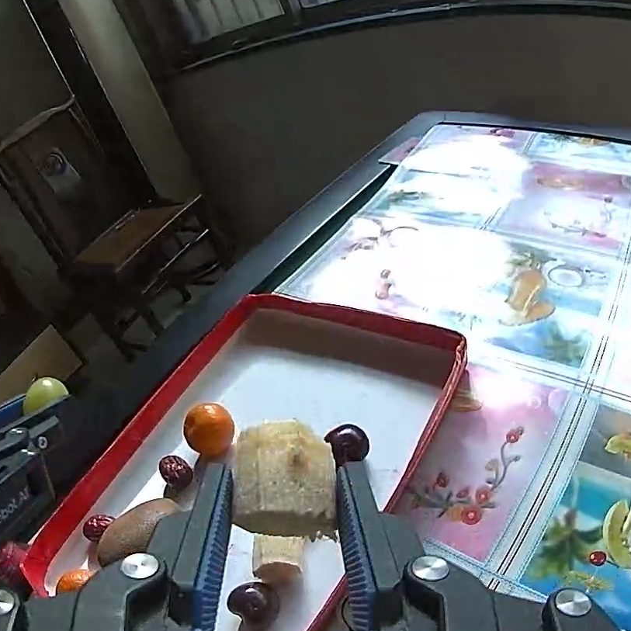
Q1. How wide should I open the fingers to get around the banana chunk at (284, 465)?
A1. 2.4 centimetres.

Q2. Which is at a greater distance from the camera, the red-rimmed tray at (318, 363) or the banana chunk at (284, 465)?
A2. The red-rimmed tray.

Q3. The orange at (206, 427) — depth?
A3. 31.7 centimetres.

